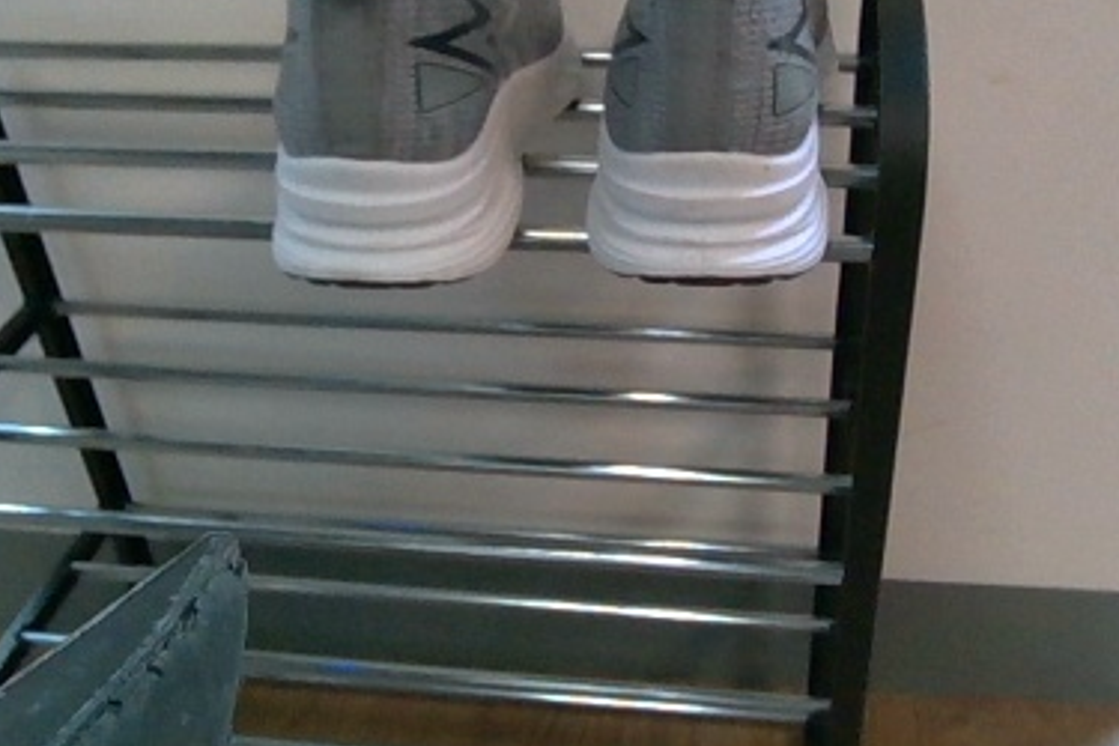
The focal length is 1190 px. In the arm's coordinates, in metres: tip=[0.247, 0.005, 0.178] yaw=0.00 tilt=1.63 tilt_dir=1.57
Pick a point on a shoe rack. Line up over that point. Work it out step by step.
Shoe rack: at (884, 329)
Where the gripper would land: below the image
Error right in the image ≈ 0.077 m
Error up in the image ≈ 0.313 m
Image right, in the arm's axes = (cos(yaw), sin(yaw)) = (cos(0.00), sin(0.00)) = (1.000, 0.000)
Image up, in the arm's axes = (-sin(yaw), cos(yaw)) = (0.000, 1.000)
Move = error right × image right + error up × image up = 0.077 × (1.000, 0.000) + 0.313 × (0.000, 1.000) = (0.077, 0.313) m
Target = tip + move = (0.247, 0.005) + (0.077, 0.313) = (0.324, 0.318) m
Length of the move = √(0.077² + 0.313²) = 0.322 m
Lined up before the move (within 0.02 m)? 0.322 ≥ 0.02, so no
